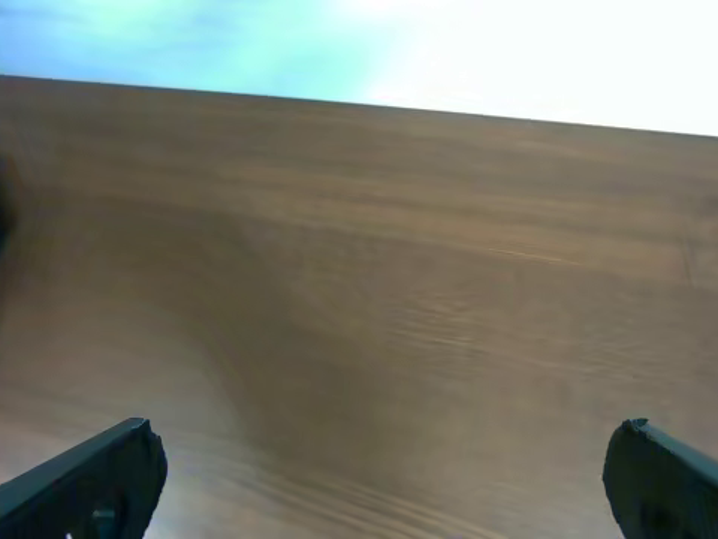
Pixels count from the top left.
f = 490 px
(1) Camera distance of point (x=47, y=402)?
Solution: Somewhere near 54.6 centimetres.
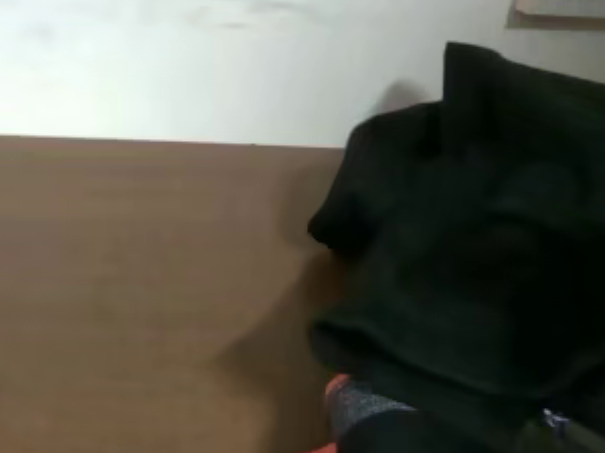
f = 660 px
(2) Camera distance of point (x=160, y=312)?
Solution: Somewhere near 39.1 centimetres.
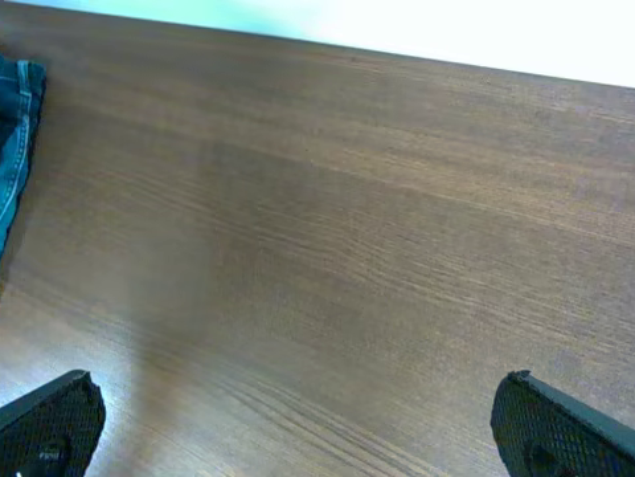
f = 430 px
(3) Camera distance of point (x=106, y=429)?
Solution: Somewhere near 47.7 centimetres.
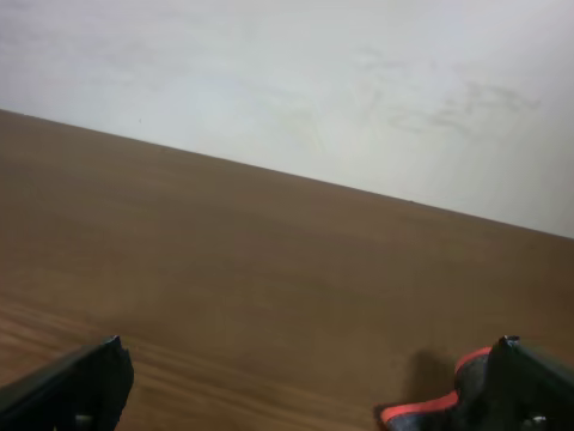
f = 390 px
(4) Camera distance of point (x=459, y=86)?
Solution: Somewhere near 52.6 centimetres.
